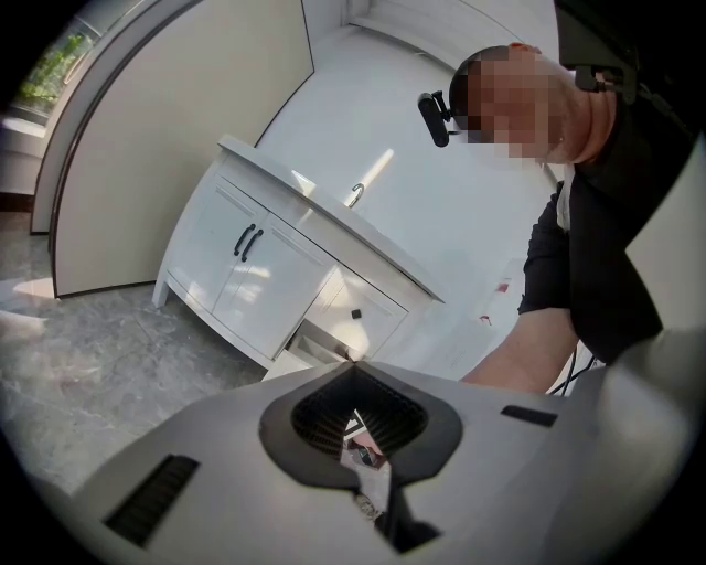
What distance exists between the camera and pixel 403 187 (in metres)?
0.970

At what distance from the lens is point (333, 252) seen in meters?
0.538

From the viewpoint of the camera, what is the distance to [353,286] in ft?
1.828

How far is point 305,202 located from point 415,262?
0.406 meters

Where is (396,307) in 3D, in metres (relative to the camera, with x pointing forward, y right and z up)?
(0.576, 0.155, -0.095)

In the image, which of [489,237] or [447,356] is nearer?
[447,356]

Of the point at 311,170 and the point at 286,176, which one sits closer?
the point at 286,176

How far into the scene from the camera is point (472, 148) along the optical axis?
0.952m

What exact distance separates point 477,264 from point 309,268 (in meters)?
1.164

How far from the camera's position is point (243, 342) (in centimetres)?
56.1

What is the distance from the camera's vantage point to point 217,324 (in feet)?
1.786

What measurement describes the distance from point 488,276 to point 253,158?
5.033ft

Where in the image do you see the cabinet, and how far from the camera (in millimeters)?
(254, 275), 533 millimeters

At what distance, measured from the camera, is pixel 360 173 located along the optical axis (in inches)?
37.31

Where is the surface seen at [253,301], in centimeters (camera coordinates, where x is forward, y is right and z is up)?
(54.5, -35.5, -7.7)

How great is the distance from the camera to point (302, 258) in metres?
0.536

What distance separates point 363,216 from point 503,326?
102.9 centimetres

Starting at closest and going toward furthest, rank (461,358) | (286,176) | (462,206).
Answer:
(286,176) → (461,358) → (462,206)
